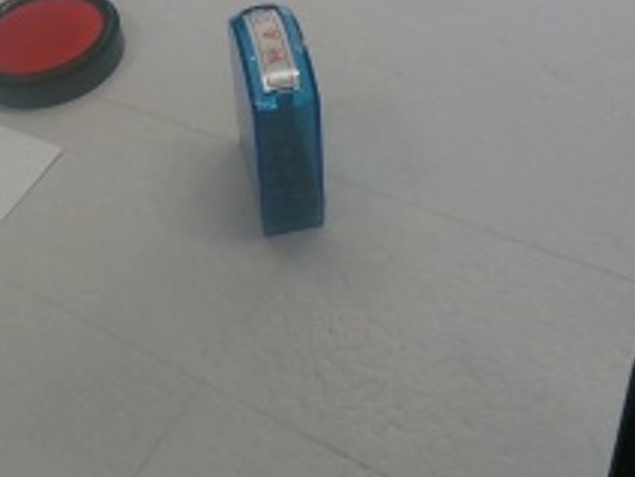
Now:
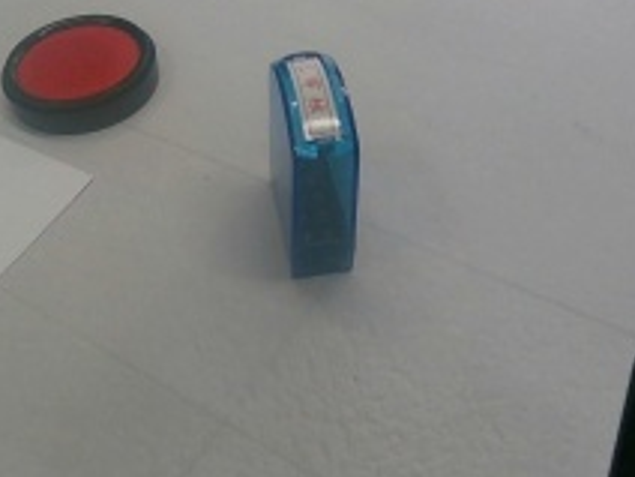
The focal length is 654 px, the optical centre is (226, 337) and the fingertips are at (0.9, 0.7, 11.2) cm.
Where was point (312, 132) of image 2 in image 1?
[270, 84]
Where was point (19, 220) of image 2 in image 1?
out of view
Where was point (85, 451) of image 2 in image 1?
[65, 418]
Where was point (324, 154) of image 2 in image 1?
[285, 105]
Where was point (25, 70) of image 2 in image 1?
out of view
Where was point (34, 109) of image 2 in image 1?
[0, 85]
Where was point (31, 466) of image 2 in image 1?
[12, 436]
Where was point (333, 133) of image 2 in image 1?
[292, 83]
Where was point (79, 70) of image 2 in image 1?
[43, 42]
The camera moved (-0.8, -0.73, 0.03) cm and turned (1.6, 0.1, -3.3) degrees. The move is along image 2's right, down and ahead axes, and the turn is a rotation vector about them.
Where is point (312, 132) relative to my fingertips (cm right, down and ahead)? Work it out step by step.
In image 1: (270, 84)
Lens distortion: small
Without the rotation = (270, 84) rotated by (-1.6, -0.1, 3.3) degrees = (282, 108)
Shift in x = 282 − 312 = -30 px
Pixels from centre = 282 − 226 = 56 px
Depth = (focal length × move right − pixels from centre × move ahead) ÷ shift = (654 × (-0.8) − 56 × 0.03) ÷ (-30) = (-523.2 − 1.68) ÷ (-30) = -524.88 ÷ (-30) = 17.5 cm
Right of the camera = (x − centre x) × depth ÷ focal length = (312 − 226) × 17.5 ÷ 654 = 2.3 cm
Down from the camera = (y − centre y) × depth ÷ focal length = (132 − 337) × 17.5 ÷ 654 = -5.5 cm
From the fingertips = (right, down, depth) − fingertips = (2.3, -5.5, 17.5) − (0.9, 0.7, 11.2) = (1.4, -6.2, 6.3) cm
Between the fingers? no
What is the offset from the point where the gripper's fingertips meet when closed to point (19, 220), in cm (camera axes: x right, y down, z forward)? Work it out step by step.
In image 1: out of view, so can't triangulate
Depth by eye ≈ 25.3 cm
Right of the camera = (x − centre x) × depth ÷ focal length = (19 − 226) × 25.3 ÷ 654 = -8.0 cm
Down from the camera = (y − centre y) × depth ÷ focal length = (220 − 337) × 25.3 ÷ 654 = -4.5 cm
From the fingertips = (right, down, depth) − fingertips = (-8.0, -4.5, 25.3) − (0.9, 0.7, 11.2) = (-8.9, -5.2, 14.1) cm
Between the fingers? no
